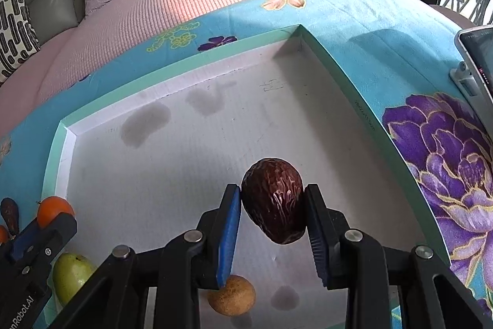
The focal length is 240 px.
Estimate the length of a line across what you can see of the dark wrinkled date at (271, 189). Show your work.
Actual size ≈ 4.3 cm
Opposite edges: (267, 158), (278, 243)
Apparent size = sqrt((278 - 267)^2 + (243 - 158)^2) = 86 px
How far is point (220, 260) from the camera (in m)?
0.069
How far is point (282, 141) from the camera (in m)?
0.180
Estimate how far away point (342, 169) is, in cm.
16.0
